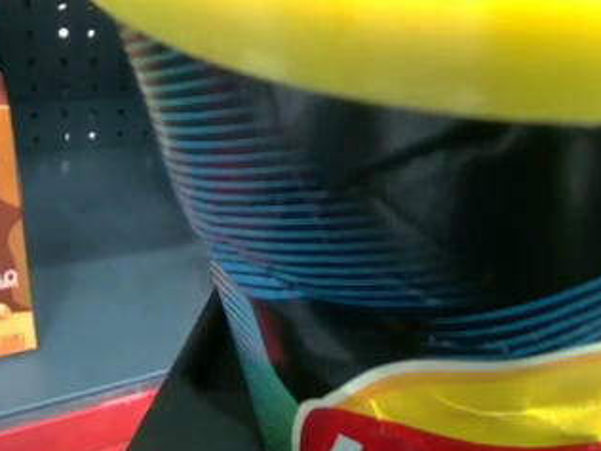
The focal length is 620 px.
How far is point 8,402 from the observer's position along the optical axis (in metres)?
0.376

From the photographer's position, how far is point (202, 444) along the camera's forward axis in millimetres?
81

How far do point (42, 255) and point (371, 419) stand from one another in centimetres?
45.4

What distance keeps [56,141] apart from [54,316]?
20.9 cm

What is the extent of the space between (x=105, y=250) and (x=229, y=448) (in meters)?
0.431

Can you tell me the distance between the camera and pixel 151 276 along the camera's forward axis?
476 millimetres

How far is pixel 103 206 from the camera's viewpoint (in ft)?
1.732

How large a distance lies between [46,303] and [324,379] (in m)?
0.415

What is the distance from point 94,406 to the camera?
384 mm

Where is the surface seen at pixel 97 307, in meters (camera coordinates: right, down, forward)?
(-0.137, 0.056, 0.444)

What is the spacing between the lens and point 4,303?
37.4cm

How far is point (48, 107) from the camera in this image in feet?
1.865

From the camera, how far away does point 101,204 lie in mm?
530

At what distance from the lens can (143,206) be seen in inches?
21.17

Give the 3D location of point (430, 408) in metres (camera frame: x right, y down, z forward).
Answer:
(0.013, 0.018, 0.060)

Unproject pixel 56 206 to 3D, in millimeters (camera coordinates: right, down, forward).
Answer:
(-193, -15, 520)
